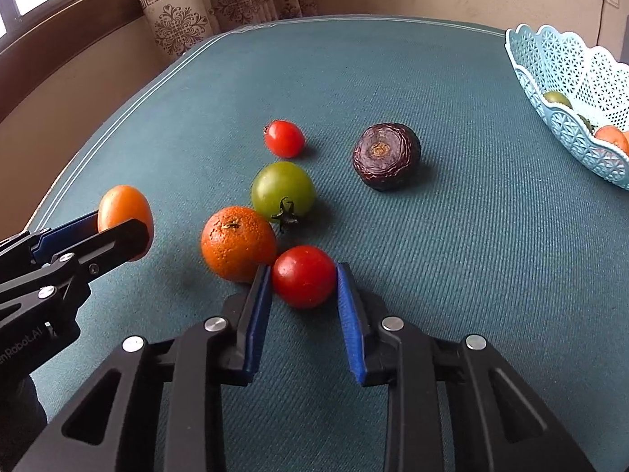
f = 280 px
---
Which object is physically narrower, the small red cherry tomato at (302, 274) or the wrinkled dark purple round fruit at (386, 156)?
The small red cherry tomato.
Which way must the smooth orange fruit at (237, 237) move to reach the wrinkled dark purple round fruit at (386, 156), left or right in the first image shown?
Right.
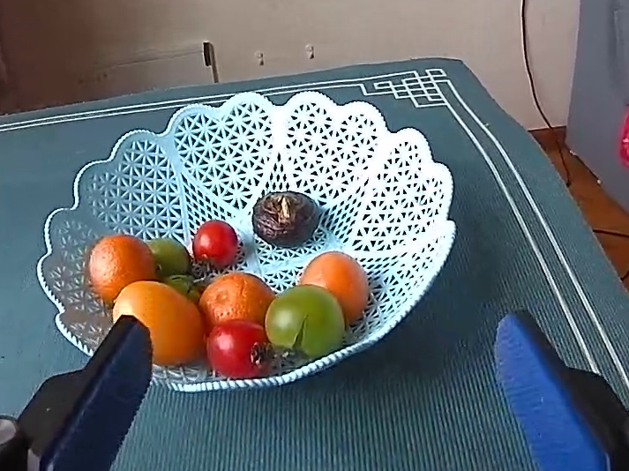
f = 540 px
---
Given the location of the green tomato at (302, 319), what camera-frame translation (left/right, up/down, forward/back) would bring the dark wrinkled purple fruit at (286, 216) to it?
12 millimeters right, 37 millimeters down and 88 millimeters back.
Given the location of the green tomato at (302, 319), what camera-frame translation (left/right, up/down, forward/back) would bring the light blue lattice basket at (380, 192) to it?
43 millimeters left, 50 millimeters down and 102 millimeters back.
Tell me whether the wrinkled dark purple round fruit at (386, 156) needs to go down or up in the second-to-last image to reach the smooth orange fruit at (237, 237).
Down.
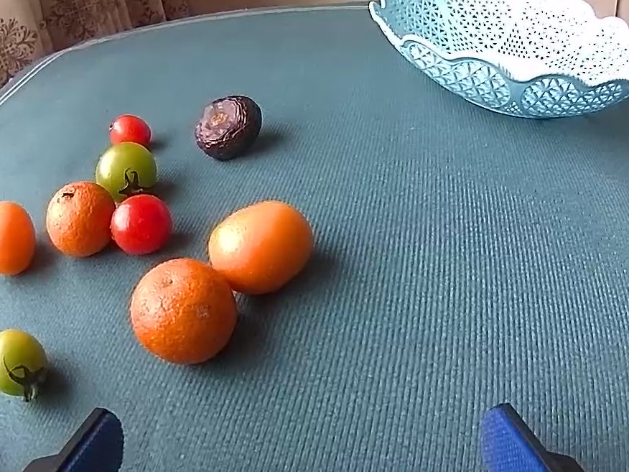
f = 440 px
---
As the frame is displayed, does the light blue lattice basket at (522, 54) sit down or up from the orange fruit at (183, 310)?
Up.
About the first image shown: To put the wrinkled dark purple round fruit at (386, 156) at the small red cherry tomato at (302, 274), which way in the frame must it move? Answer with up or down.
Down.
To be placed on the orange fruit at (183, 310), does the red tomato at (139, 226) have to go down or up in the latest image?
Down.
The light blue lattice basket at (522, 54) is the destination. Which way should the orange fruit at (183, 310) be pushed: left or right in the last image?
Right.
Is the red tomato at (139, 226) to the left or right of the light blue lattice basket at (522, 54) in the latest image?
Left.
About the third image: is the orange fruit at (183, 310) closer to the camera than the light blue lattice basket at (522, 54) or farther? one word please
Closer.
